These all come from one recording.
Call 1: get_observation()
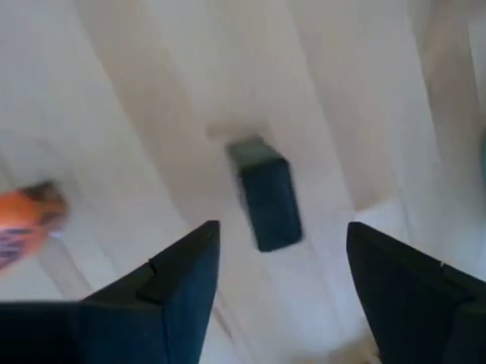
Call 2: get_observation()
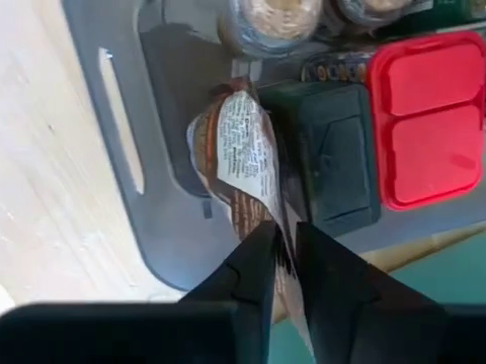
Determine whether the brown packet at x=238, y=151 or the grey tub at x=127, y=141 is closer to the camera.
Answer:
the brown packet
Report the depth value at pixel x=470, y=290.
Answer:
about 20.4 centimeters
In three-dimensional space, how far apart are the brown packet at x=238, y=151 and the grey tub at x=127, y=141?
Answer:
about 9.9 centimeters
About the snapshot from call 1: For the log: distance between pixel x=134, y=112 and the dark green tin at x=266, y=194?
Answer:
about 12.6 centimeters
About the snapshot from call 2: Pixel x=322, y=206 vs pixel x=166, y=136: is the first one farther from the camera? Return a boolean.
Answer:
false
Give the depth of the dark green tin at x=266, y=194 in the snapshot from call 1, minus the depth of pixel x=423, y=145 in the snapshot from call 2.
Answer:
7.2 centimeters
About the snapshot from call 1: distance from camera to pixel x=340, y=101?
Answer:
about 26.9 centimeters
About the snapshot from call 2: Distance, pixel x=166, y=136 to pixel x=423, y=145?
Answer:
about 13.3 centimeters
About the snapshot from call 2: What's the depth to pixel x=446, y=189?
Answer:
about 13.0 centimeters
